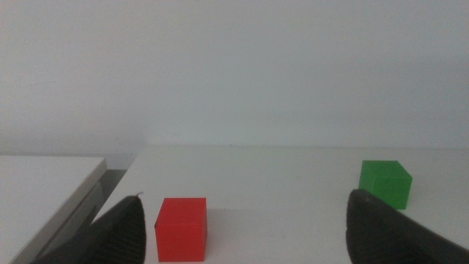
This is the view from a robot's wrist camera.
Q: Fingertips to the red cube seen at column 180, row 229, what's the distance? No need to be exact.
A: The gap is 25cm.
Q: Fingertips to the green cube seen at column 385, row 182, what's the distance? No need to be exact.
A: The gap is 38cm.
